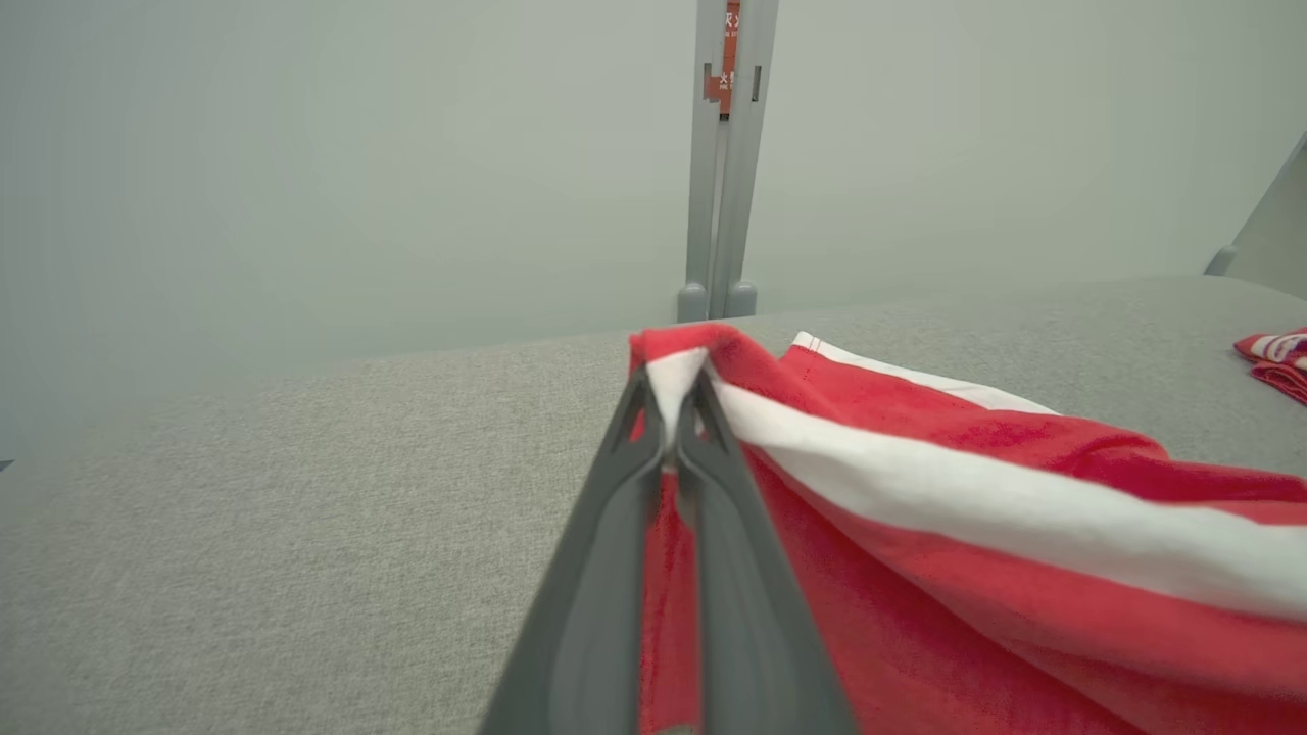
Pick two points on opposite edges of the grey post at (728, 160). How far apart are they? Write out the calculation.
Physical span ≈ 8.1 cm
Edge pixels: (690, 158), (757, 162)
Span in pixels = √((757 − 690)² + (162 − 158)²) = 67 px
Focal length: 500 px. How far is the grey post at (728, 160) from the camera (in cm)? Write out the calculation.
Distance = focal length × physical span ÷ span in pixels = 500 × 8.1 ÷ 67 = 60.4 cm
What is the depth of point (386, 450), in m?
0.261
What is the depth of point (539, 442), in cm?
26.4
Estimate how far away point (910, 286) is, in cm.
74.0
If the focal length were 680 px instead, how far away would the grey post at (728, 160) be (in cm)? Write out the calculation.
Distance = focal length × physical span ÷ span in pixels = 680 × 8.1 ÷ 67 = 82.2 cm
